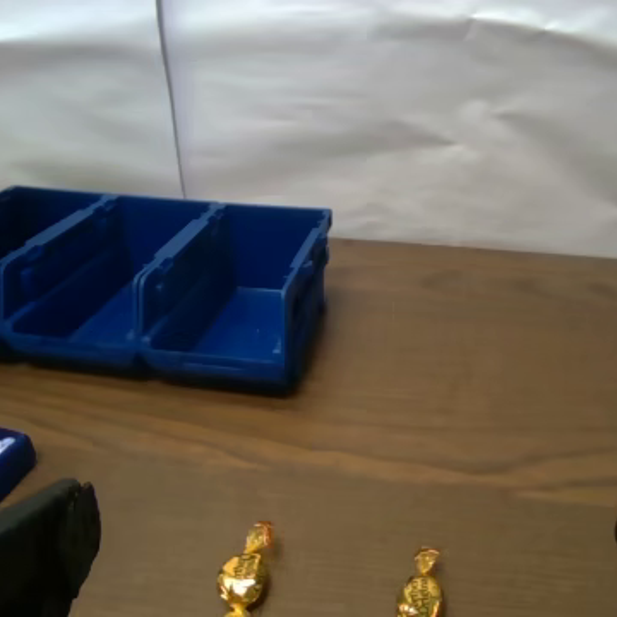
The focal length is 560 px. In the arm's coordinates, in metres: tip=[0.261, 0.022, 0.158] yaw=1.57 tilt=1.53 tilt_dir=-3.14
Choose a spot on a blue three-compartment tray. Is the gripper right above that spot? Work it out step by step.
Blue three-compartment tray: at (170, 285)
Spot straight below the gripper: below the picture
Gap right in the picture ≈ -0.137 m
Gap up in the picture ≈ 0.272 m
Picture right, in the arm's axes = (cos(yaw), sin(yaw)) = (cos(1.57), sin(1.57)) = (0.001, 1.000)
Picture up, in the arm's axes = (-sin(yaw), cos(yaw)) = (-1.000, 0.001)
Move = gap right · picture right + gap up · picture up = -0.137 · (0.001, 1.000) + 0.272 · (-1.000, 0.001) = (-0.272, -0.137) m
Goal = tip + move = (0.261, 0.022) + (-0.272, -0.137) = (-0.011, -0.115) m
Length of the move = √((-0.272)² + (-0.137)²) = 0.305 m
Lined up (within 0.02 m)? 0.305 ≥ 0.02, so no
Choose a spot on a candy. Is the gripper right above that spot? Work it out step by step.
Candy: at (242, 576)
Spot straight below the gripper: below the picture
Gap right in the picture ≈ -0.054 m
Gap up in the picture ≈ 0.089 m
Picture right, in the arm's axes = (cos(yaw), sin(yaw)) = (cos(1.57), sin(1.57)) = (0.001, 1.000)
Picture up, in the arm's axes = (-sin(yaw), cos(yaw)) = (-1.000, 0.001)
Move = gap right · picture right + gap up · picture up = -0.054 · (0.001, 1.000) + 0.089 · (-1.000, 0.001) = (-0.089, -0.054) m
Goal = tip + move = (0.261, 0.022) + (-0.089, -0.054) = (0.172, -0.032) m
Length of the move = √((-0.089)² + (-0.054)²) = 0.104 m
Lined up (within 0.02 m)? 0.104 ≥ 0.02, so no
